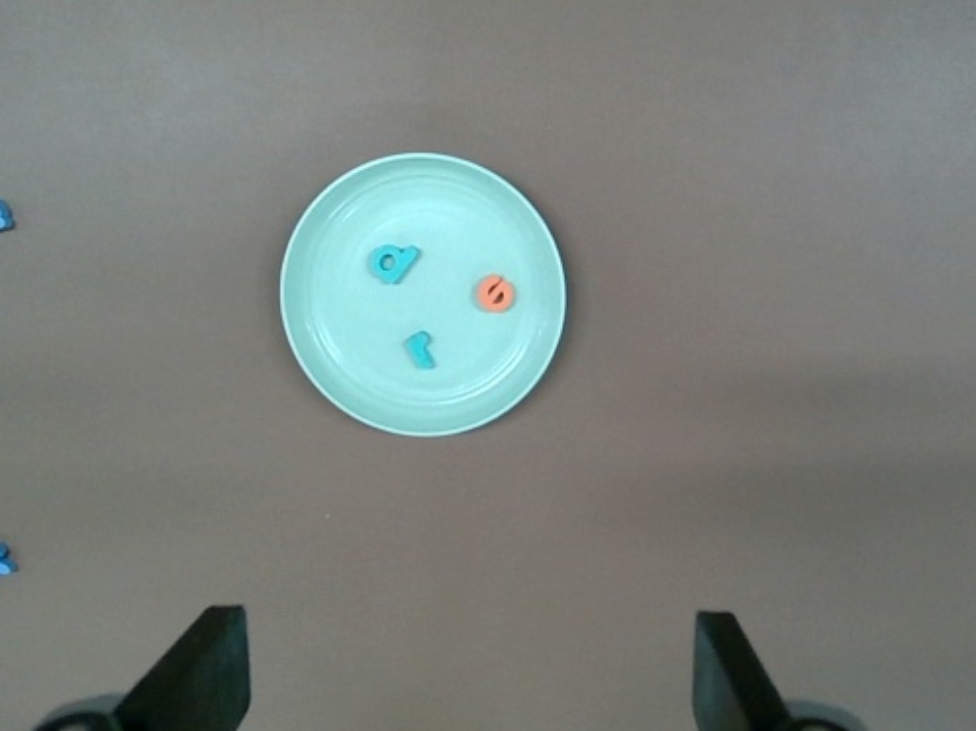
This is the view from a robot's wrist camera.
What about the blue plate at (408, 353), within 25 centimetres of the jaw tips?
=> No
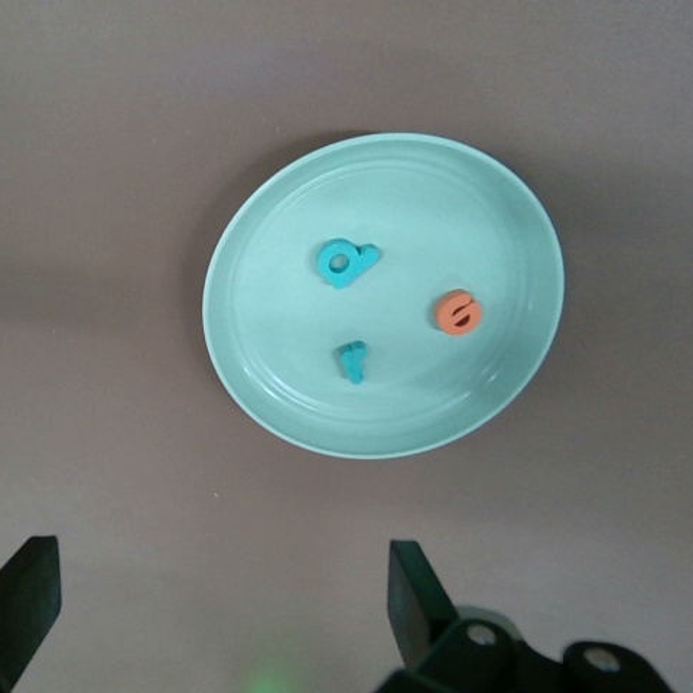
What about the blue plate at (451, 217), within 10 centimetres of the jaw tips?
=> No
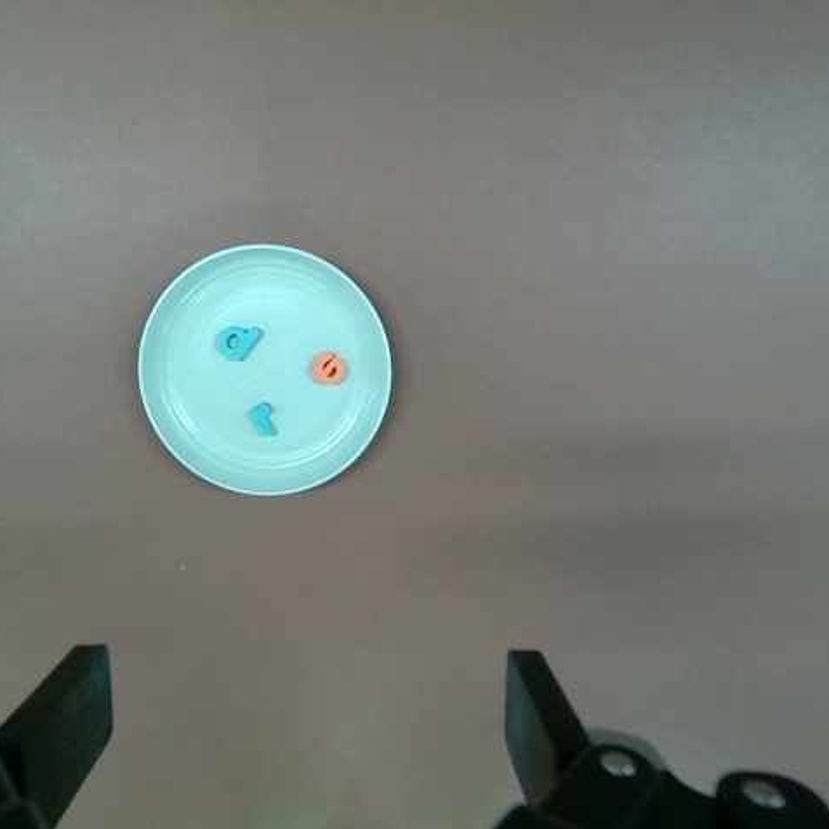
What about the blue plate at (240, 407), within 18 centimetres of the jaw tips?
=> No
